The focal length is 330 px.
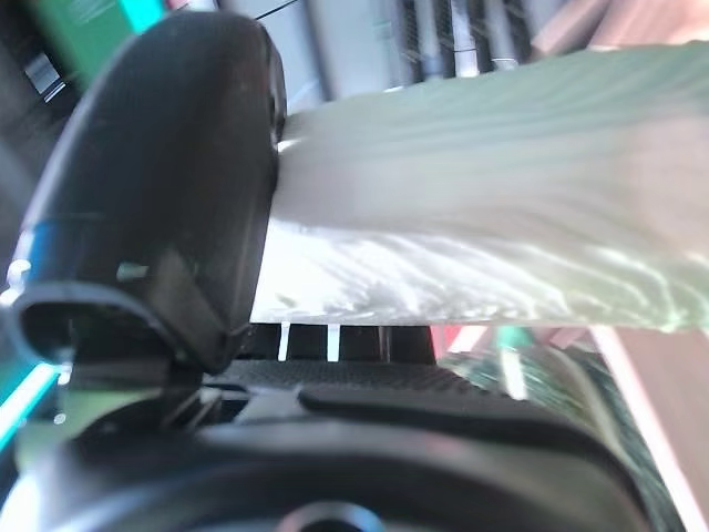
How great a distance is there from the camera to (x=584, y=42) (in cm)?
50.2

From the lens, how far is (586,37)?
19.57 inches

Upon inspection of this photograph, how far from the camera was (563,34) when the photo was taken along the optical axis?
20.31 inches

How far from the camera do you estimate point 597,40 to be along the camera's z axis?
0.494 meters

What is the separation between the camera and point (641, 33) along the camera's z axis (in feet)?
1.533
